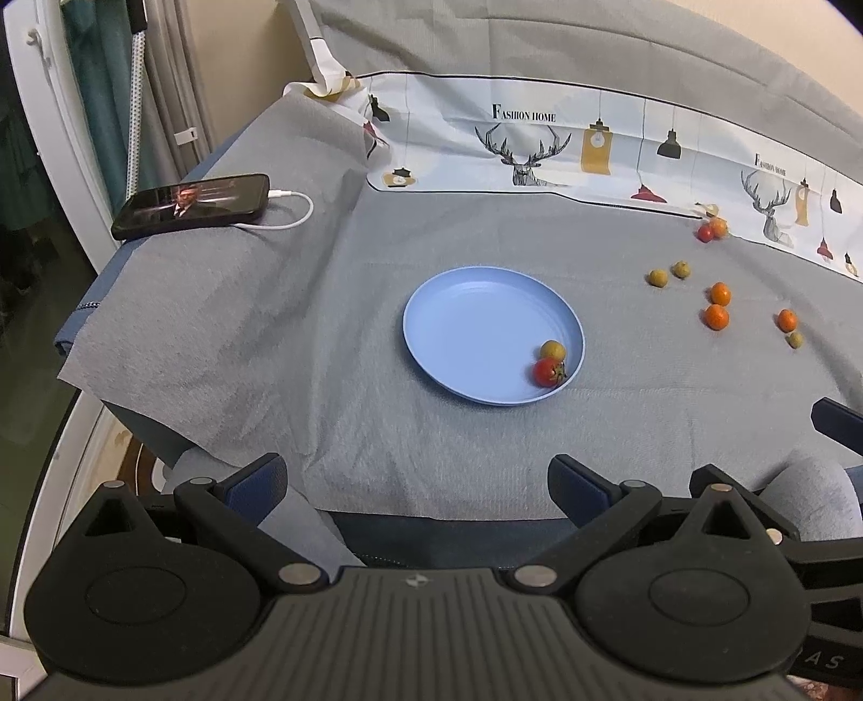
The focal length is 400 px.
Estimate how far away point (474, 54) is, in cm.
55.6
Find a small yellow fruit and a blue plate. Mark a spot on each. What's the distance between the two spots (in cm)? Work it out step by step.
Small yellow fruit: pixel (657, 278), depth: about 49.1 cm
Blue plate: pixel (474, 324), depth: about 44.0 cm
Offset in the image plane: about 28.8 cm
Depth offset = 49.1 - 44.0 = 5.1 cm
Straight-line distance = sqrt(offset in the image plane^2 + depth offset^2) = sqrt(28.8^2 + 5.1^2) = 29.2 cm
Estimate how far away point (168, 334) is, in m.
0.245
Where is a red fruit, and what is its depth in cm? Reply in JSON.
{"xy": [549, 373], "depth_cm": 37.9}
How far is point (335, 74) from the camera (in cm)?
47.9
